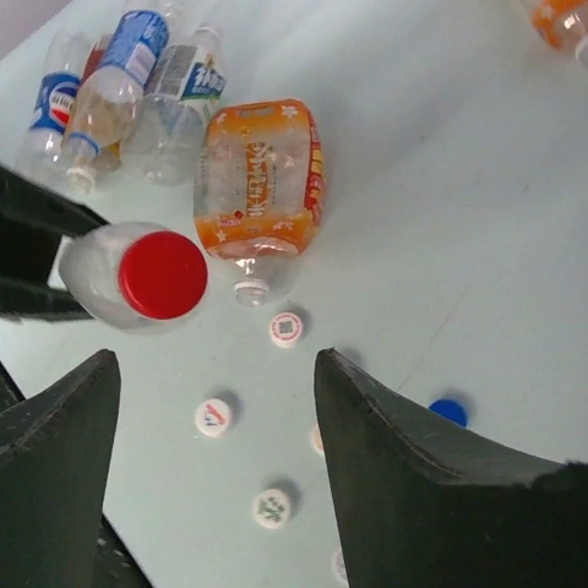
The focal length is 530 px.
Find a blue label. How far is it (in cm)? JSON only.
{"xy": [139, 39], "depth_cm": 50.7}
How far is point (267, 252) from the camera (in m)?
0.475
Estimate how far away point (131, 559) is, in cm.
42.6
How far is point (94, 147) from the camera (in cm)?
49.4
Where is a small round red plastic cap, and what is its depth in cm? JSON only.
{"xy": [164, 275], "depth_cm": 18.3}
